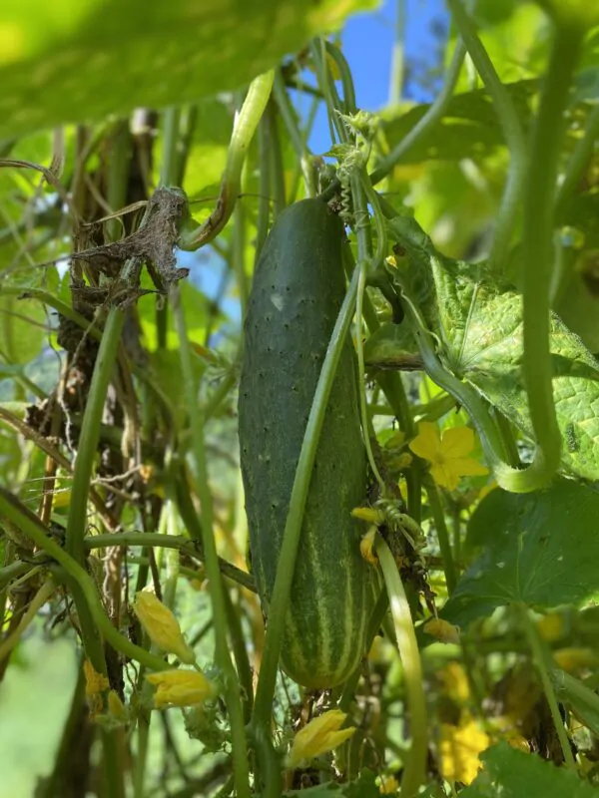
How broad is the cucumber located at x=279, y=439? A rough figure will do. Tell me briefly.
Best guess: 51 mm.
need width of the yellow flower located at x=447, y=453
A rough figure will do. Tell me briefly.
34 mm, roughly.
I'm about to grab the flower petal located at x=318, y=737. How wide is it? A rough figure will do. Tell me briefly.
Something like 13 mm.
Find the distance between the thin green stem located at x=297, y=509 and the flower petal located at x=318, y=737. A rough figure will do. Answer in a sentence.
I'd say 88 mm.
